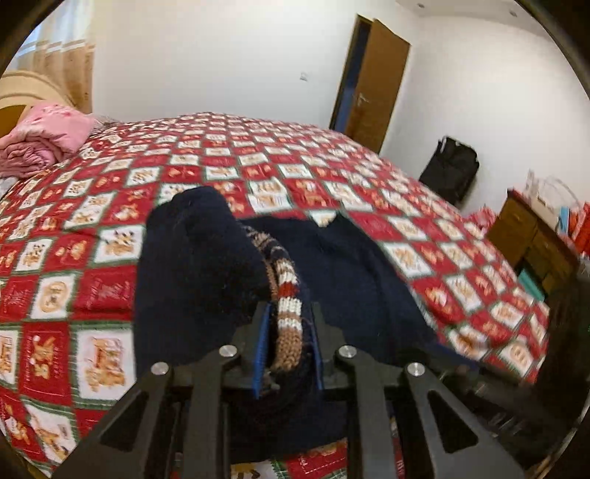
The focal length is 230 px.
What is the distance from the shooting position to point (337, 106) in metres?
2.154

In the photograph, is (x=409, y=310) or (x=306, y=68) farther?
(x=306, y=68)

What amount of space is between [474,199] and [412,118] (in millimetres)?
1293

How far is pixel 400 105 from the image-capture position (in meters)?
2.236

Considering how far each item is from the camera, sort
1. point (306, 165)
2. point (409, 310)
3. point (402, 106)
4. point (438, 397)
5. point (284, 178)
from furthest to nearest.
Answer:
point (402, 106) → point (306, 165) → point (284, 178) → point (409, 310) → point (438, 397)

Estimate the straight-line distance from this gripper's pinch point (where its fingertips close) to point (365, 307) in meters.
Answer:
0.132

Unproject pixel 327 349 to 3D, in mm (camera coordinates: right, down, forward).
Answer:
(15, 38, 81)

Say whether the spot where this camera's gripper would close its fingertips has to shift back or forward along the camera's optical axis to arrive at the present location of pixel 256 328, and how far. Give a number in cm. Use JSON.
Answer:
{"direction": "back", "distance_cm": 3.9}

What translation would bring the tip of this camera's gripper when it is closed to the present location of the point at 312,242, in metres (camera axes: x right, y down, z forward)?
(0.032, -0.046, 0.165)

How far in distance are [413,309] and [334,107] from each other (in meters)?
2.629

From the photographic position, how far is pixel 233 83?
5.307 feet

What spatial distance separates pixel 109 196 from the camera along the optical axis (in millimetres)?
344

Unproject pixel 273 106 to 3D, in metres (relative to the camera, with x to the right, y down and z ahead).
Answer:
(-0.153, -1.457, 1.933)

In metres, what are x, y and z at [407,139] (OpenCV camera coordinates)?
(1.474, -1.387, 2.263)

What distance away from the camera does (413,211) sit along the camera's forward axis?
1.796 feet

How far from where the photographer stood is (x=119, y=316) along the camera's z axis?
0.586ft

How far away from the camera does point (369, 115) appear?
2.123 m

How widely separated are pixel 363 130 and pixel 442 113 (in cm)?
100.1

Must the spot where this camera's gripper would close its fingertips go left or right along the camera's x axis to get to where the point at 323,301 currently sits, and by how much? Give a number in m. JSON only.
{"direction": "right", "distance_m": 0.036}

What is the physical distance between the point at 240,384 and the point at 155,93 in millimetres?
2173

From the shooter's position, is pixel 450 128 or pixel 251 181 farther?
pixel 450 128

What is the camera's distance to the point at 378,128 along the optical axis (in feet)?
7.452

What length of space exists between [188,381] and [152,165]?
22.41 inches

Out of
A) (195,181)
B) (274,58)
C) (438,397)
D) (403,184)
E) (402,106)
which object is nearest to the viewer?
(438,397)

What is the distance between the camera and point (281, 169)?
56.2 centimetres

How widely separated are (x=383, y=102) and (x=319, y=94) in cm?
80.9

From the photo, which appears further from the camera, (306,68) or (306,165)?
(306,68)
